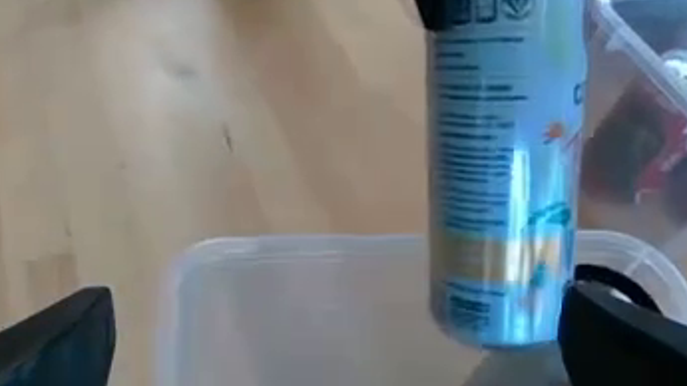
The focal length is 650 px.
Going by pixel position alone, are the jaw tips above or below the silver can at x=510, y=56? In the image, the jaw tips are below the silver can at x=510, y=56.
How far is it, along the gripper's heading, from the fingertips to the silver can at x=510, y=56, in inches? Around 5.0 inches to go.
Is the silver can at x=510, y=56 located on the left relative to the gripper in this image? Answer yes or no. No.
